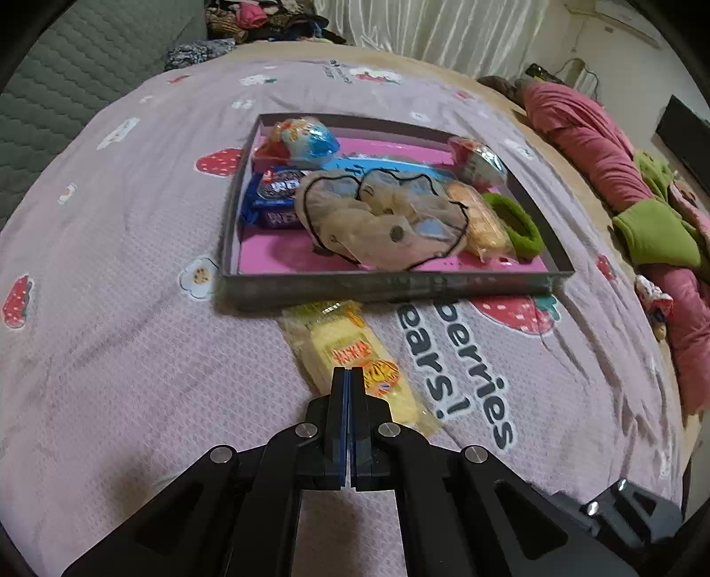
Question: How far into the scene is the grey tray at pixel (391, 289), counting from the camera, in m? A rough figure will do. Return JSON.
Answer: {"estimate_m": 0.17}

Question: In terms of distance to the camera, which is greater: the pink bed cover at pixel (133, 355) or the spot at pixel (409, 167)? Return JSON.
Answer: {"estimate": "spot at pixel (409, 167)"}

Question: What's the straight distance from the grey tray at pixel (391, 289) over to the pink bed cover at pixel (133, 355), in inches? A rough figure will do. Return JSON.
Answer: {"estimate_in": 7}

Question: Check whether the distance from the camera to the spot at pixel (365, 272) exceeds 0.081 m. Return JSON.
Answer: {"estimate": true}

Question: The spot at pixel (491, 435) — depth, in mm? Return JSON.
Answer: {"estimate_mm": 139}

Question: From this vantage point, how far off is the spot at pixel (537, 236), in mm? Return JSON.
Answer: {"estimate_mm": 228}

